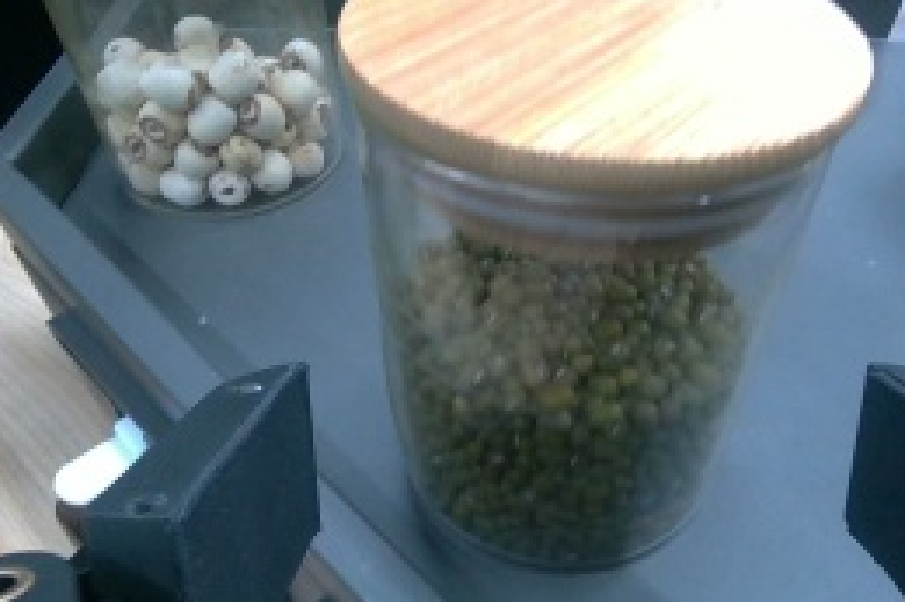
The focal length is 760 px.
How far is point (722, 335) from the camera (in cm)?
11.0
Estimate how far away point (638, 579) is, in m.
0.146
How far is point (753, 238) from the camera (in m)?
0.096
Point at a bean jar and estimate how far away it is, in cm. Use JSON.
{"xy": [186, 19], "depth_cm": 18.3}
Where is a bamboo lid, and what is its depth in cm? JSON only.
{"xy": [589, 67], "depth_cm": 9.3}
